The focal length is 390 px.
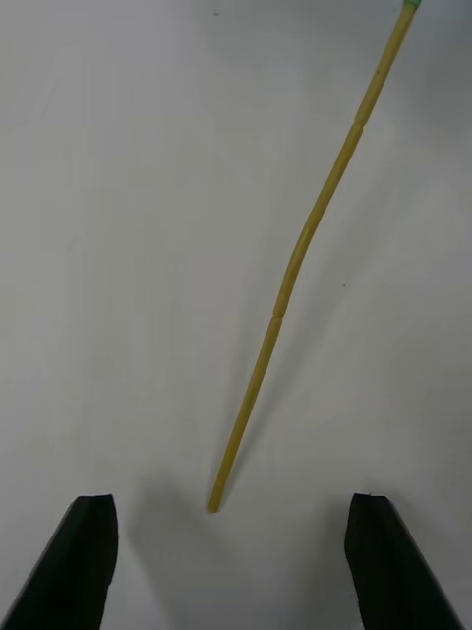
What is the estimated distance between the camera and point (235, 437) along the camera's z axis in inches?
4.50

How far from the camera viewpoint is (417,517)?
0.342 ft

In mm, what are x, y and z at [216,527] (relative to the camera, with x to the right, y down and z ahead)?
(-5, 62, 111)

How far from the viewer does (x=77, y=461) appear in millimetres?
121

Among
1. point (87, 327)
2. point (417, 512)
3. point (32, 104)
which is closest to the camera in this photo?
point (417, 512)

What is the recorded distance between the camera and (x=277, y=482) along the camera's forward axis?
11.1 cm

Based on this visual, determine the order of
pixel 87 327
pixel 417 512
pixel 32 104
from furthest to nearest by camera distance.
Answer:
pixel 32 104
pixel 87 327
pixel 417 512

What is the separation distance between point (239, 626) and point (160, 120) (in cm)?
16.4

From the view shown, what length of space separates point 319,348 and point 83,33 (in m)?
0.156

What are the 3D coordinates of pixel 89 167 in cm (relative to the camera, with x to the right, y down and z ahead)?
(-5.3, -5.4, 14.1)

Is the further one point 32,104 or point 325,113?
point 32,104

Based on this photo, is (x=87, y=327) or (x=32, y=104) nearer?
(x=87, y=327)

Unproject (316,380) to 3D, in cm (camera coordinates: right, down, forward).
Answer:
(2.4, 1.9, 11.5)

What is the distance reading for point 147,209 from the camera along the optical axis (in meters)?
0.135

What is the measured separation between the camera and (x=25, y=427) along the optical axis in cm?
12.6

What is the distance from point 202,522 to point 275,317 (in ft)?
0.211

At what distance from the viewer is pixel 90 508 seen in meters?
0.104

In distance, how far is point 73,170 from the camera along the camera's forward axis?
0.467ft

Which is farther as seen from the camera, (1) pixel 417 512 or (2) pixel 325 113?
(2) pixel 325 113

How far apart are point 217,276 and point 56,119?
9.2cm

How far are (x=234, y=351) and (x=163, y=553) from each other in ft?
0.206

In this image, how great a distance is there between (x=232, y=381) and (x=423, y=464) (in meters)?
0.058

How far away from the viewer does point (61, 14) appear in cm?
15.8
